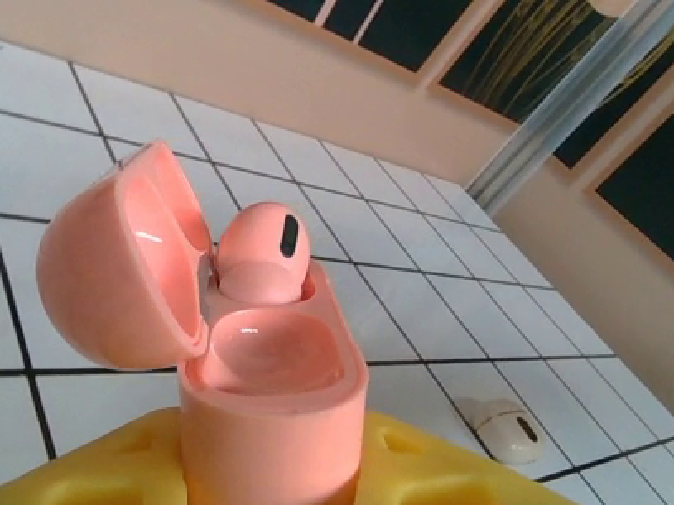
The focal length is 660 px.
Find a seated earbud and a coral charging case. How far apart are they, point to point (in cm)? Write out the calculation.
Seated earbud: at (264, 249), depth ≈ 9.6 cm
Coral charging case: at (272, 375), depth ≈ 7.8 cm
Difference across the image ≈ 1.4 cm
Depth difference = 9.6 - 7.8 = 1.8 cm
Straight-line distance = √(difference across the image² + depth difference²) = √(1.4² + 1.8²) = 2.3 cm
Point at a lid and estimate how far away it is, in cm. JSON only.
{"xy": [125, 254], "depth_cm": 6.5}
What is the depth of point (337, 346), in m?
0.078
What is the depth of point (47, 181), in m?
0.390
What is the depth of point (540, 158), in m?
0.894
